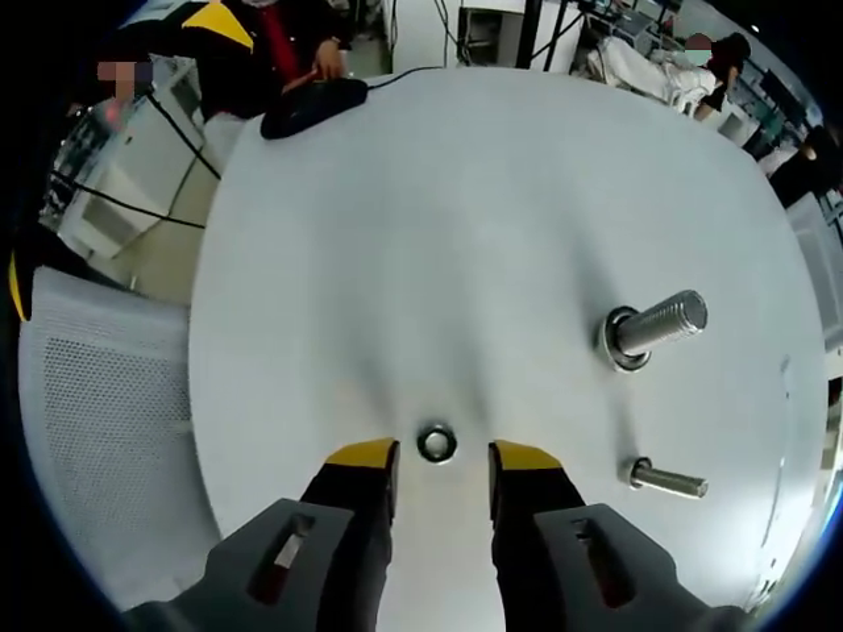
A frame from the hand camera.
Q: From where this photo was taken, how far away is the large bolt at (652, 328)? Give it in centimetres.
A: 9 centimetres
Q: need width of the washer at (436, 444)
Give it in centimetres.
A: 2 centimetres
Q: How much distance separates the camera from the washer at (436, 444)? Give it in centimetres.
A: 13 centimetres
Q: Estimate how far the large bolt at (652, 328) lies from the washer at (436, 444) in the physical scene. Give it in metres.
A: 0.11 metres
